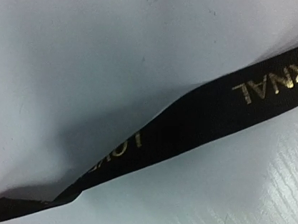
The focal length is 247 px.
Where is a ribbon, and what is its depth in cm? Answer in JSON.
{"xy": [213, 111], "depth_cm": 10.9}
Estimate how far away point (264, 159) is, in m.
0.108
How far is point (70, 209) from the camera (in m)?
0.155
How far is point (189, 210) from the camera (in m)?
0.128
